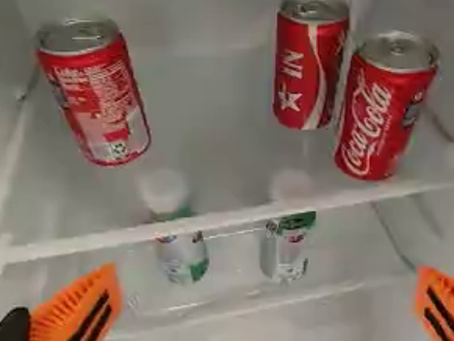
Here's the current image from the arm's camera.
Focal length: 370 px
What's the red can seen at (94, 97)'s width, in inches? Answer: Probably around 2.1 in.
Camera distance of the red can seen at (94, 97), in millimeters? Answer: I'd estimate 259 mm.
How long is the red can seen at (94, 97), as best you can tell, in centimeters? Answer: That's around 11.0 cm.
